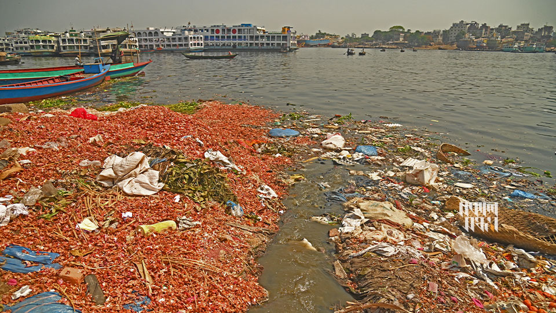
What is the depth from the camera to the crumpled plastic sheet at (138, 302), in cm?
299.6
